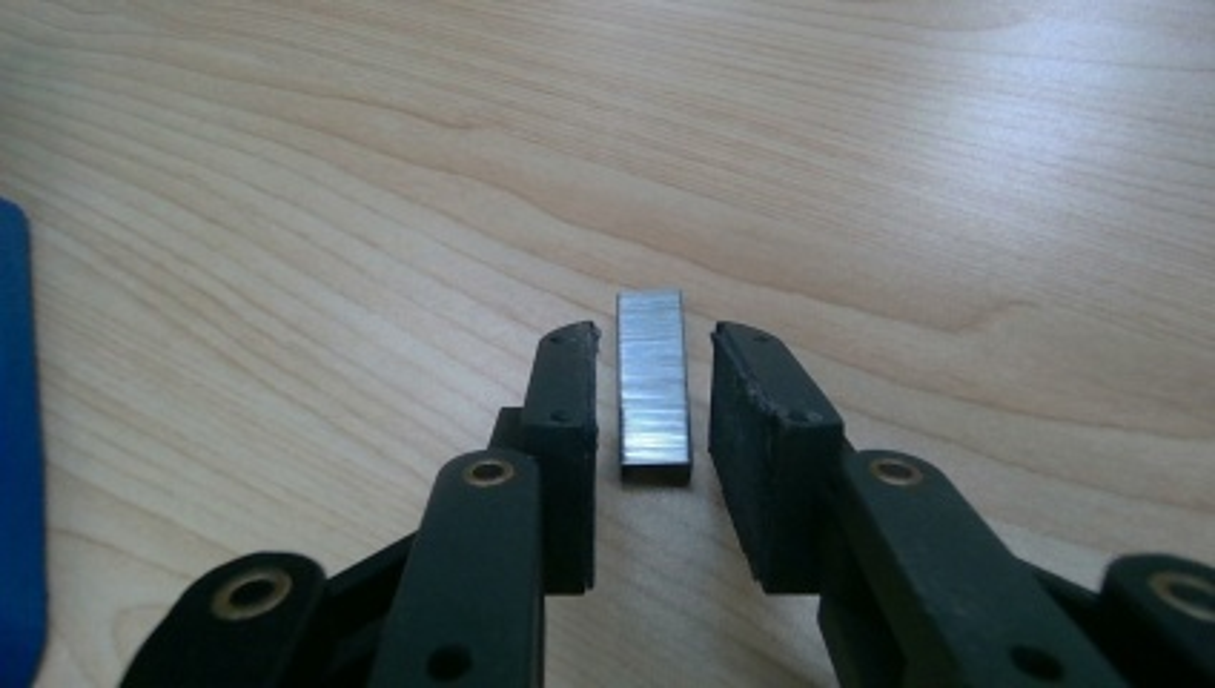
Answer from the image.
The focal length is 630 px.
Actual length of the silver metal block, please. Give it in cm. about 3.7 cm
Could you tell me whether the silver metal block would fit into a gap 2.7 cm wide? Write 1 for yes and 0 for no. 1
